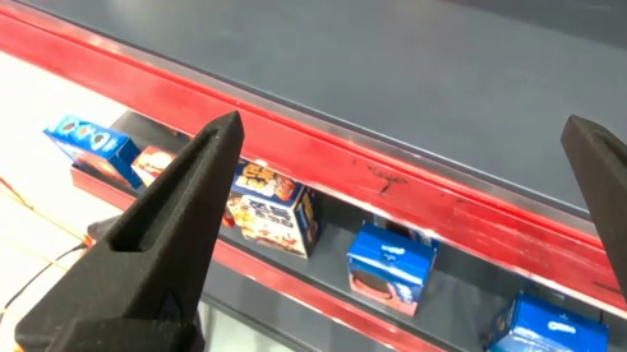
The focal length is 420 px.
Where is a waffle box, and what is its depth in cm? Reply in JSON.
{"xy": [98, 147], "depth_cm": 63.1}
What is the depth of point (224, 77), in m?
0.286
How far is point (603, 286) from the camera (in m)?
0.254
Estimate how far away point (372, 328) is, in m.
0.582
